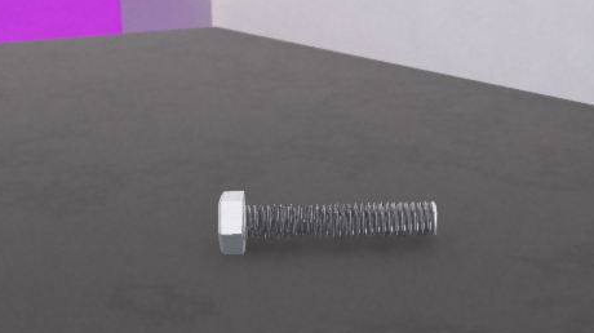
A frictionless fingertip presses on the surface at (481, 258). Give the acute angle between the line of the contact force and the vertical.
roughly 0 degrees
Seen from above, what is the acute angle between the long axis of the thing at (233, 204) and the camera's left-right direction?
roughly 0 degrees
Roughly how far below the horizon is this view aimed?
roughly 16 degrees
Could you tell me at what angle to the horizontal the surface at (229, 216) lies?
roughly 60 degrees
